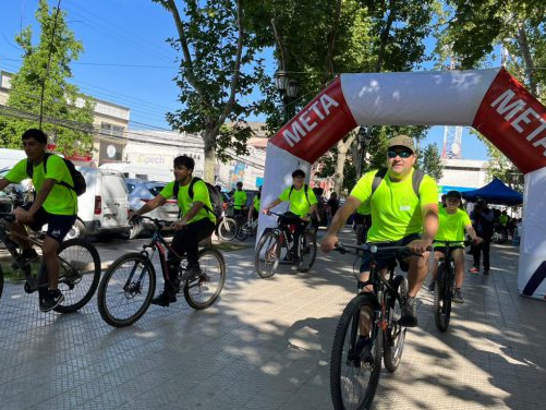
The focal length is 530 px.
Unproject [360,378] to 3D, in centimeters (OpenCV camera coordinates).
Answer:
(60, 119, 366)

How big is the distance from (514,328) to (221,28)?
34.1 feet

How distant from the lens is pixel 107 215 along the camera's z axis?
41.5ft

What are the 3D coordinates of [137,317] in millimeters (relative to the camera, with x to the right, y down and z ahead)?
(-1432, 1195, 5635)

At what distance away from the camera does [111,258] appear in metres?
9.90

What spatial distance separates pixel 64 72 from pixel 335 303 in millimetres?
27690

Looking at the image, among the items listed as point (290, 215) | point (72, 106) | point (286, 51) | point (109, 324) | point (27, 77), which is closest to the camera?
point (109, 324)

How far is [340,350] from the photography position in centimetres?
335

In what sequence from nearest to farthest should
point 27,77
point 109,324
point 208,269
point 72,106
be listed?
1. point 109,324
2. point 208,269
3. point 27,77
4. point 72,106

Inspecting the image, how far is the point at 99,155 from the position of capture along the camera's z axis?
55.6 meters

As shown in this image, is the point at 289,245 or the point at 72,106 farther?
the point at 72,106

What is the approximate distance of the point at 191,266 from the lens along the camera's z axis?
20.0 ft

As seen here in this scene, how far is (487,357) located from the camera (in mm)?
5555

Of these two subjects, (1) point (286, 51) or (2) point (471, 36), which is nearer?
(2) point (471, 36)

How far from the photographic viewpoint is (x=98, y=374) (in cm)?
413

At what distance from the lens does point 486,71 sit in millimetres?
9501

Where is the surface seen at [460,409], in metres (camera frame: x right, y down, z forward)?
(1.41, 1.53, 4.02)

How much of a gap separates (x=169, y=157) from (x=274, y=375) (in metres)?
58.7

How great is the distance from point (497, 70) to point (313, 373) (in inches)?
283

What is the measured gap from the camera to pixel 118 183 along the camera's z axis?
43.9 ft

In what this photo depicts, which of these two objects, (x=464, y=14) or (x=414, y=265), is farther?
(x=464, y=14)

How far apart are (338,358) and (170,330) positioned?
264 centimetres

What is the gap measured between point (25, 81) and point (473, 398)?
102 ft
